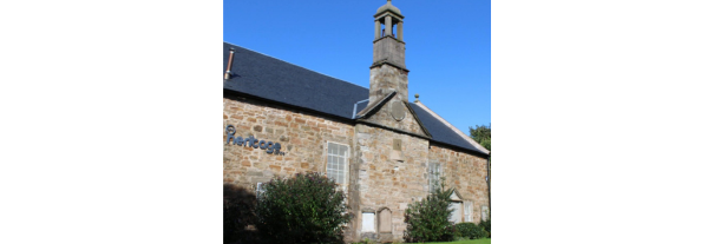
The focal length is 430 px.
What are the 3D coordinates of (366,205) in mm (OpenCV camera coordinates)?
(271, 2407, 12312)

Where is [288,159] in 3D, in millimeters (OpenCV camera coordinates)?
(-1816, 1002, 11367)

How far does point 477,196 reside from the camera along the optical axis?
1772cm

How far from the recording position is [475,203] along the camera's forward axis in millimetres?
17469

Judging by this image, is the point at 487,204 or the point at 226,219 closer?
the point at 226,219

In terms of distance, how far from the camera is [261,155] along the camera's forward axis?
1078 centimetres

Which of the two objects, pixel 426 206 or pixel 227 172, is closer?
pixel 227 172

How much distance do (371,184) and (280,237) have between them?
352 centimetres

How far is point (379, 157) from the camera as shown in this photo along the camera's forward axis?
42.7ft

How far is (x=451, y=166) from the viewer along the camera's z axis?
1650 cm

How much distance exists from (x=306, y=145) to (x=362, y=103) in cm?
366

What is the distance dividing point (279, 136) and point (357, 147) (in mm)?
2548

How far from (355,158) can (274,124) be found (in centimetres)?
275

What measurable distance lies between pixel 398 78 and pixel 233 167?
20.9 feet

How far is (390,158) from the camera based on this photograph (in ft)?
43.8

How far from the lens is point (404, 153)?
13844mm

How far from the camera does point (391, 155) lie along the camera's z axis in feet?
43.9

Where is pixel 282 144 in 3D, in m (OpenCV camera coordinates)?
(-1.96, 0.59, 11.29)

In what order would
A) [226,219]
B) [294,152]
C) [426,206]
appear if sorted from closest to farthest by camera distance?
1. [226,219]
2. [294,152]
3. [426,206]

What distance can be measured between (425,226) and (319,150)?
4.18m

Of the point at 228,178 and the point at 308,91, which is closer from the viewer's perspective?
the point at 228,178

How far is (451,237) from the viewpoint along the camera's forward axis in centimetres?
1410

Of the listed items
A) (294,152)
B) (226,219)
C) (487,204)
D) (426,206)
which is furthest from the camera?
(487,204)
